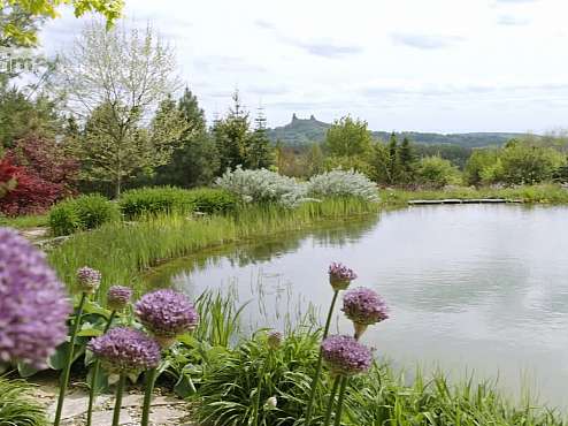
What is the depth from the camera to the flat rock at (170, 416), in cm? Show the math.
Edges: (150, 415), (186, 413)
Actual size across the view ≈ 17.3 cm
Size in pixels = √((186 - 150)² + (415 - 413)²) = 36 px
Focal length ≈ 600 px
Distance = focal length × actual size / size in pixels = 600 × 17.3 / 36 = 288.3 cm
